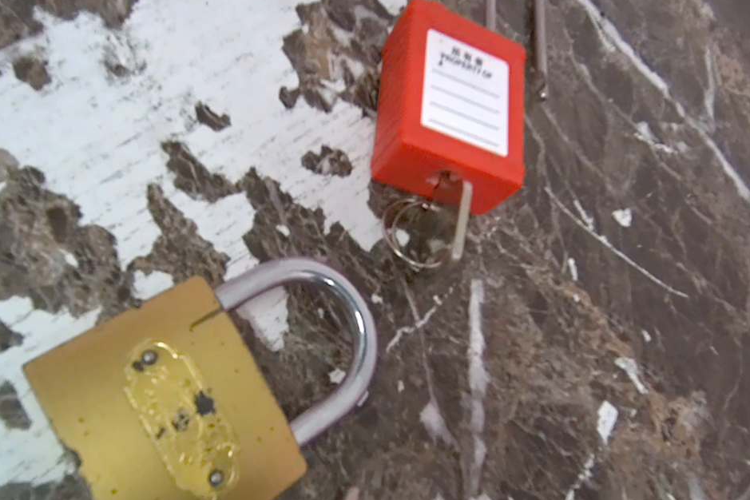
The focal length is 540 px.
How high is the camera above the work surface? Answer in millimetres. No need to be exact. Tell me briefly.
The camera is 129 millimeters above the work surface.
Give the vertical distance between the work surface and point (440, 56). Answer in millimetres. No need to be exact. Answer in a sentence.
Measured up from the work surface, point (440, 56) is at 20 millimeters.
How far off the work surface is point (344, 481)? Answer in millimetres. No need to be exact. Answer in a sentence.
Relative to the work surface, the height of point (344, 481) is 0 millimeters.
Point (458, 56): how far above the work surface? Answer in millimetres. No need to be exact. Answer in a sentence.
Measured up from the work surface, point (458, 56) is at 20 millimeters.
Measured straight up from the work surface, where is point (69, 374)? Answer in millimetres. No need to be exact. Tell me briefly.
Point (69, 374) is 15 millimeters above the work surface.
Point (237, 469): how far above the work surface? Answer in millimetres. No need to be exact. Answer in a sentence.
Measured up from the work surface, point (237, 469) is at 17 millimeters.
